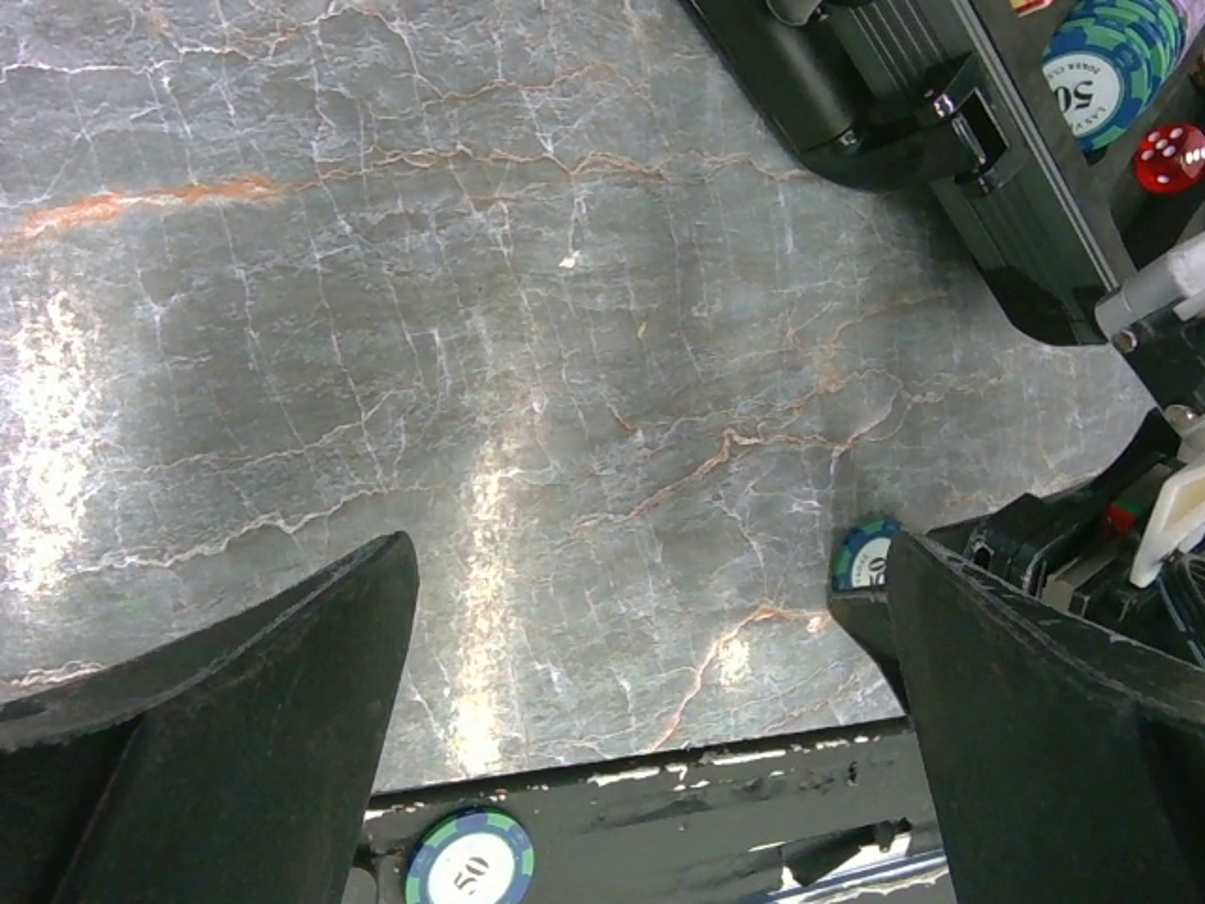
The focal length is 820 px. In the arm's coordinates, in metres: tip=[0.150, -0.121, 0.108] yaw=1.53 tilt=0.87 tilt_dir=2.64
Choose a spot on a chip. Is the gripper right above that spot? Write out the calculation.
Chip: at (473, 865)
Where the gripper would land: (488, 479)
Error right in the picture ≈ -0.008 m
Error up in the picture ≈ -0.118 m
Picture right, in the arm's axes = (cos(yaw), sin(yaw)) = (cos(1.53), sin(1.53)) = (0.041, 0.999)
Picture up, in the arm's axes = (-sin(yaw), cos(yaw)) = (-0.999, 0.041)
Move = error right · picture right + error up · picture up = -0.008 · (0.041, 0.999) + (-0.118) · (-0.999, 0.041) = (0.118, -0.013) m
New position = tip + move = (0.150, -0.121) + (0.118, -0.013) = (0.268, -0.134) m
Length of the move = √(0.118² + (-0.013)²) = 0.119 m
Lined up (within 0.02 m)? 0.119 ≥ 0.02, so no
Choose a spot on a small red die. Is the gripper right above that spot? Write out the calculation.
Small red die: at (1172, 159)
Where the gripper would land: (488, 479)
Error right in the picture ≈ 0.236 m
Error up in the picture ≈ 0.106 m
Picture right, in the arm's axes = (cos(yaw), sin(yaw)) = (cos(1.53), sin(1.53)) = (0.041, 0.999)
Picture up, in the arm's axes = (-sin(yaw), cos(yaw)) = (-0.999, 0.041)
Move = error right · picture right + error up · picture up = 0.236 · (0.041, 0.999) + 0.106 · (-0.999, 0.041) = (-0.096, 0.240) m
New position = tip + move = (0.150, -0.121) + (-0.096, 0.240) = (0.054, 0.119) m
Length of the move = √((-0.096)² + 0.240²) = 0.258 m
Lined up (within 0.02 m)? 0.258 ≥ 0.02, so no
